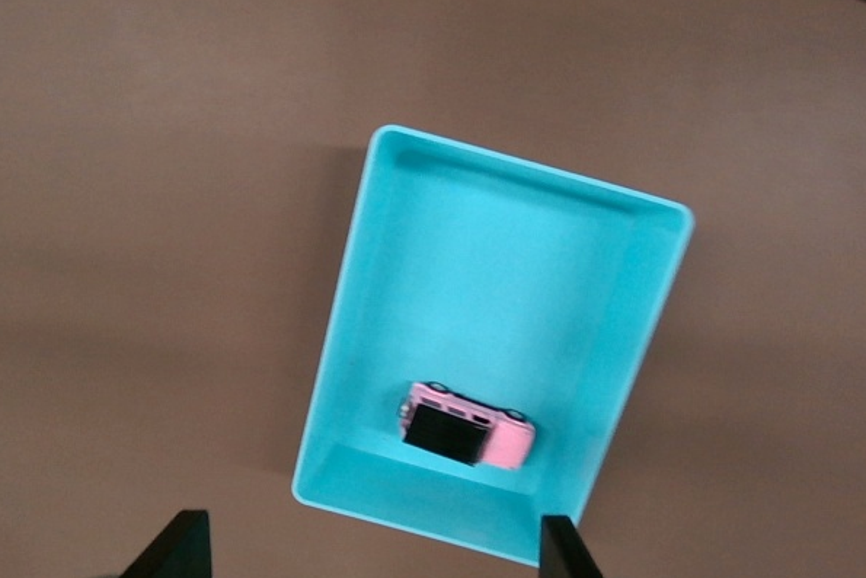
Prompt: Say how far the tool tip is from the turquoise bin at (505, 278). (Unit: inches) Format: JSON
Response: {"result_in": 15}

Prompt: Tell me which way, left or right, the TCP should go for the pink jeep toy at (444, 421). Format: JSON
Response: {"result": "right"}

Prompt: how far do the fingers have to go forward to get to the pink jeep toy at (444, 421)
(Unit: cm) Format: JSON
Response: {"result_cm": 34}

